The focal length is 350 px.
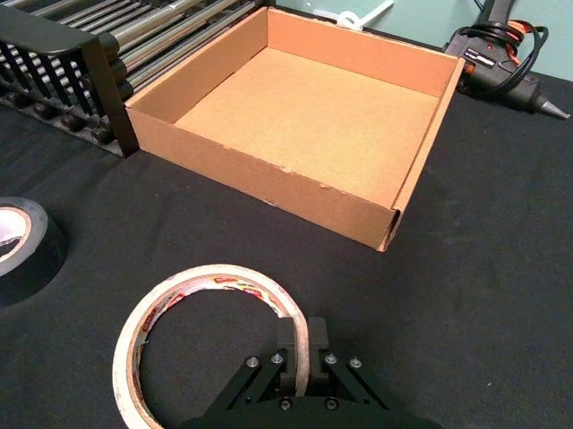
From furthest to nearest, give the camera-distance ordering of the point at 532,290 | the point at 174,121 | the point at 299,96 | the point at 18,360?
the point at 299,96
the point at 174,121
the point at 532,290
the point at 18,360

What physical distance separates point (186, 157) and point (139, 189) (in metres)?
0.040

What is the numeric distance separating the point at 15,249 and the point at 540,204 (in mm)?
330

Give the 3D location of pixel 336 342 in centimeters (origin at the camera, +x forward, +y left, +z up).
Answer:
(18.2, -2.5, -6.4)

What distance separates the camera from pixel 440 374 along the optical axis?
0.174m

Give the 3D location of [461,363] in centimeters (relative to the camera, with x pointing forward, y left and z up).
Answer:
(17.7, -8.8, -7.3)

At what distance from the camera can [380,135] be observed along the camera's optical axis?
290 millimetres

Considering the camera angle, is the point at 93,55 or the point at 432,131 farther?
the point at 432,131

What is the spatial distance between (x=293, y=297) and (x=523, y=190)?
0.625ft

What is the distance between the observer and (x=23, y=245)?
0.609 ft

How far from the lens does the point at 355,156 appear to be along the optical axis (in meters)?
0.272

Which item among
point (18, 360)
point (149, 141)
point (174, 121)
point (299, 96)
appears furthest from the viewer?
point (299, 96)

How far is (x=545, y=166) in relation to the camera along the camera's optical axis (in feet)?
0.895

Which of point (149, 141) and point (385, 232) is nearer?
point (385, 232)

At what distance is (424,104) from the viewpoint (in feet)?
1.050

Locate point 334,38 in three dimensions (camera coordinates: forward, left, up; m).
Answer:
(0.339, -0.044, 0.176)

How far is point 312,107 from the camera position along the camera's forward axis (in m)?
0.310

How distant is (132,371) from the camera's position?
6.49 inches

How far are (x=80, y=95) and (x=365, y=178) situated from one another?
0.701 feet

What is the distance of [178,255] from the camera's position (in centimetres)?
21.3

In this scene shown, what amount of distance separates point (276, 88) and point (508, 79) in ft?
0.669

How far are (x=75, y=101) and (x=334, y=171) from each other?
0.690 feet
